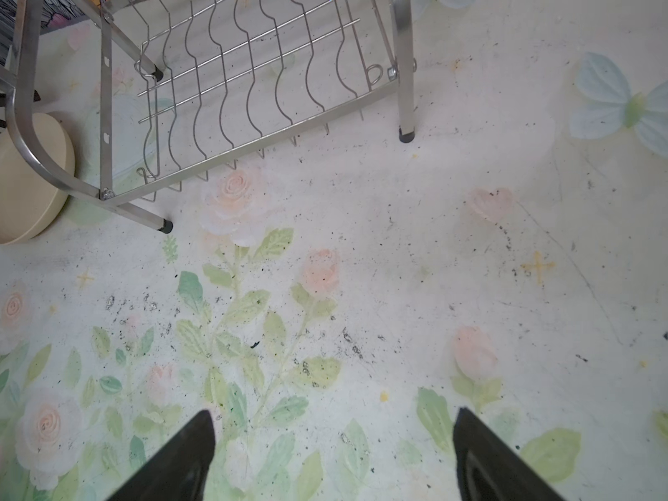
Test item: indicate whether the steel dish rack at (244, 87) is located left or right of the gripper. left
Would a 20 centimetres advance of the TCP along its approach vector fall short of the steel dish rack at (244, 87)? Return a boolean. true
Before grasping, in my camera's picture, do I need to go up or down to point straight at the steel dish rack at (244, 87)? up
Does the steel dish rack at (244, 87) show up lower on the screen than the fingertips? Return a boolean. false
